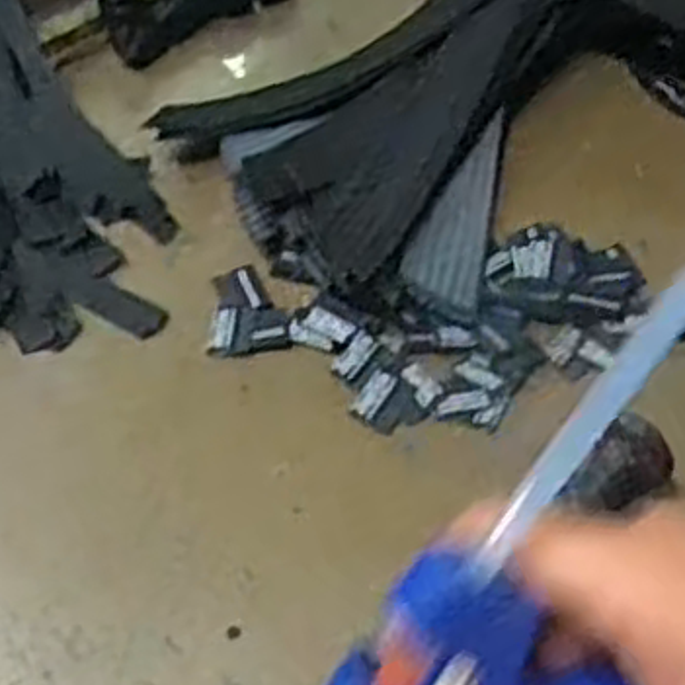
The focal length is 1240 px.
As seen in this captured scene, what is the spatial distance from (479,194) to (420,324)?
78 mm

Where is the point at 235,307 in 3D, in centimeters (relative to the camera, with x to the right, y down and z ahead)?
(-4.3, -1.4, 50.9)

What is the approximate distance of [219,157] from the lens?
0.57m

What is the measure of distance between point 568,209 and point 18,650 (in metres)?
0.29

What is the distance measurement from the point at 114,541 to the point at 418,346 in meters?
0.14

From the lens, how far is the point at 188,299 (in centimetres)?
51.9

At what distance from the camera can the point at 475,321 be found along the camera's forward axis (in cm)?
49.6

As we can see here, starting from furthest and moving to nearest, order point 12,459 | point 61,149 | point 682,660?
point 61,149
point 12,459
point 682,660

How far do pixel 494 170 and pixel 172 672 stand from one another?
26.3cm

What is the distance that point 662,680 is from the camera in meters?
0.26

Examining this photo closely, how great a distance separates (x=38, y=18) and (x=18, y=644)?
1.060ft

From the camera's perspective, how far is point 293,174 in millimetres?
534

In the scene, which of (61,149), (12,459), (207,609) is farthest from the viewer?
(61,149)

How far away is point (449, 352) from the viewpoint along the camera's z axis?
1.609 feet

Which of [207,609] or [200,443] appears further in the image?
[200,443]

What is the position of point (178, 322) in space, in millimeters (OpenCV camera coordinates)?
(-66, -8, 510)

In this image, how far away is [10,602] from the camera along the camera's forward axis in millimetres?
429

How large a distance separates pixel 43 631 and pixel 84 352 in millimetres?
124

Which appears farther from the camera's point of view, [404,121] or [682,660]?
[404,121]

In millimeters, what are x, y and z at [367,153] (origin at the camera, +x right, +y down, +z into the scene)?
(11, -81, 537)

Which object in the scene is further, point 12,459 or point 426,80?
point 426,80

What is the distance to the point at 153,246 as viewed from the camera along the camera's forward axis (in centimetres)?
53.9

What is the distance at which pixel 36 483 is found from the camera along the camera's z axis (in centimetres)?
46.4
